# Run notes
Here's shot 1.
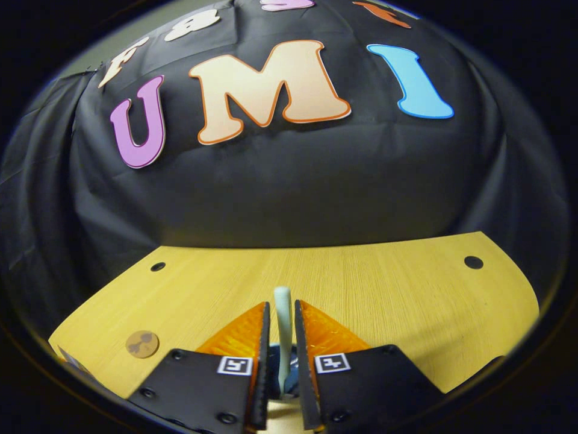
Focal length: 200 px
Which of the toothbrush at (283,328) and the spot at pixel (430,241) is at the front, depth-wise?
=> the toothbrush at (283,328)
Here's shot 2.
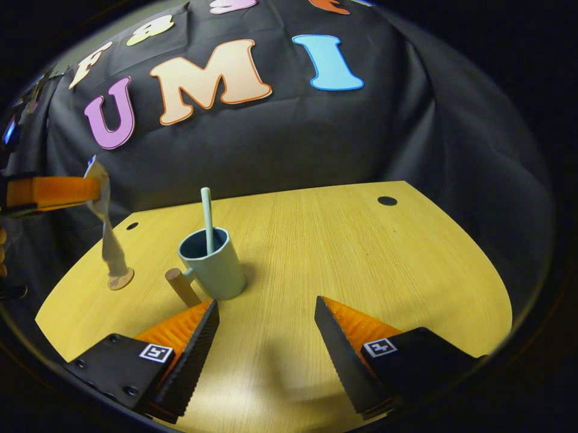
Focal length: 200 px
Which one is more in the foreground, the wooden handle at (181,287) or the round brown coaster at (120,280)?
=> the wooden handle
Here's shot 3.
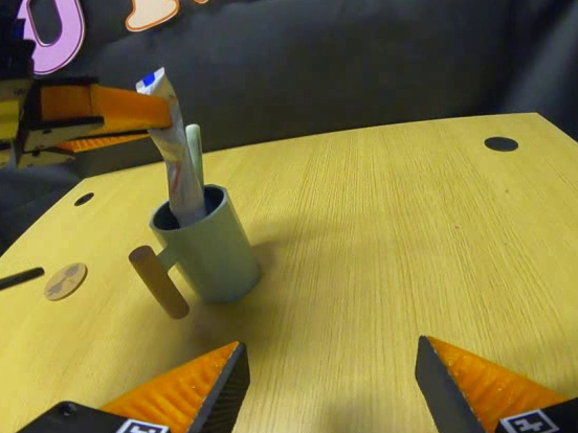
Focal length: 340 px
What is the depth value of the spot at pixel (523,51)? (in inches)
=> approx. 17.2 inches
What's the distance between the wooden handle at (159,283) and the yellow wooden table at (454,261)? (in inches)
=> approx. 10.5 inches
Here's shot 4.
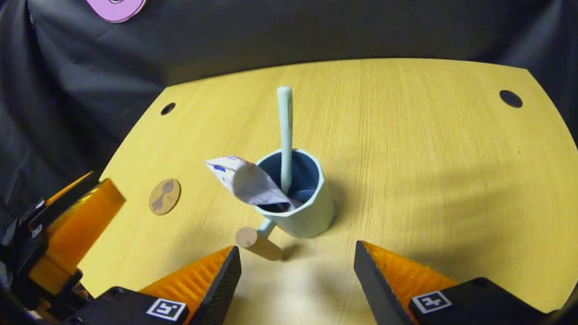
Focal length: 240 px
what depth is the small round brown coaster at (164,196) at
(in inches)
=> approx. 15.1 inches
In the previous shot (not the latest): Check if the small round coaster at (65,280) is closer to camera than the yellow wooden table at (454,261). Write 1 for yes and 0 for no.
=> 0
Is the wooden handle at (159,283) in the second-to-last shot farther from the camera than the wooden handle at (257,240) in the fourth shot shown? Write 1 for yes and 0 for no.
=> 1
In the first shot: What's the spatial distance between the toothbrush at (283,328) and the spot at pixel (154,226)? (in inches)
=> approx. 24.3 inches
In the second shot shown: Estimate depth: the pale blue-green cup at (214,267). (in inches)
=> approx. 9.0 inches
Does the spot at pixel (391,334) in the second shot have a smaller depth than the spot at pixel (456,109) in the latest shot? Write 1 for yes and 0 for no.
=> 1
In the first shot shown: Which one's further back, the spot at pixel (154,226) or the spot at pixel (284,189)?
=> the spot at pixel (154,226)
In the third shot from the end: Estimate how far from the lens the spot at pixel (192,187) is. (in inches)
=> approx. 23.8 inches
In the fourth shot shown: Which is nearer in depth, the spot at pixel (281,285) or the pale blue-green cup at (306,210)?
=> the pale blue-green cup at (306,210)
